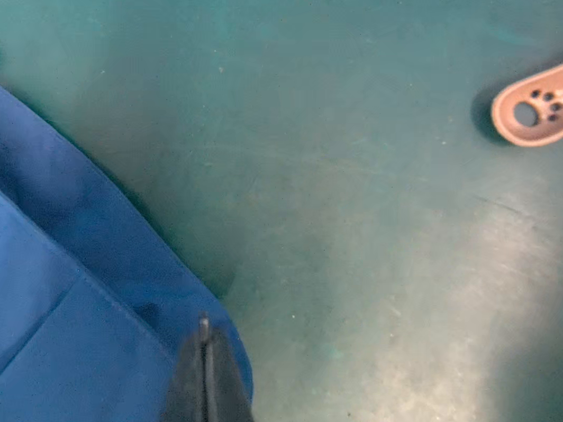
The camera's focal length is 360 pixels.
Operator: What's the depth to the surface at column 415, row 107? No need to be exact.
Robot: Roughly 16 cm from the viewpoint.
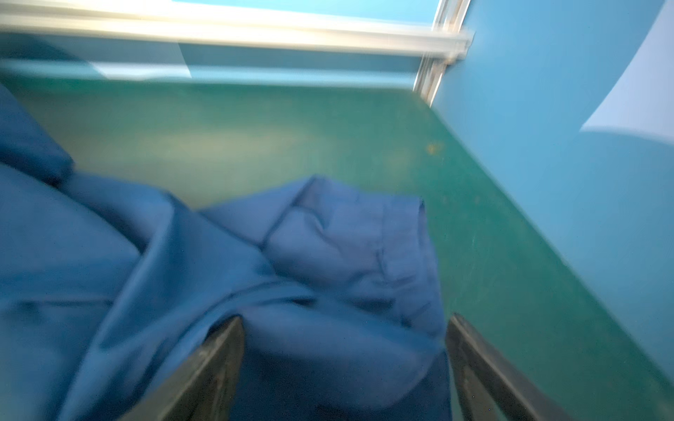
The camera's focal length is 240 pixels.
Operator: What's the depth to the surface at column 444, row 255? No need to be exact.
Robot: Roughly 21 cm from the viewpoint.
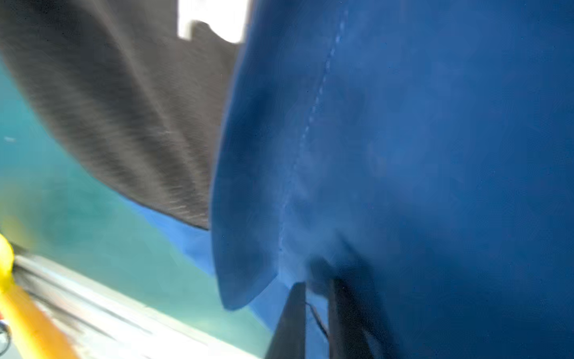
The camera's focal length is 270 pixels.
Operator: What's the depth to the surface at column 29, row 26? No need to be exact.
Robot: Roughly 9 cm from the viewpoint.
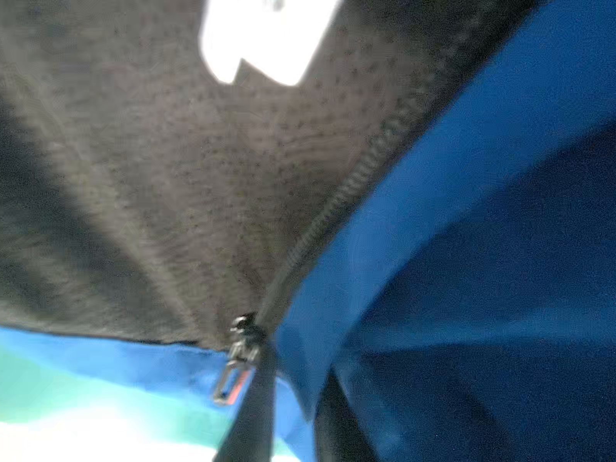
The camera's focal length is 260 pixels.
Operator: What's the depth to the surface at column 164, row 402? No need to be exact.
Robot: Roughly 11 cm from the viewpoint.
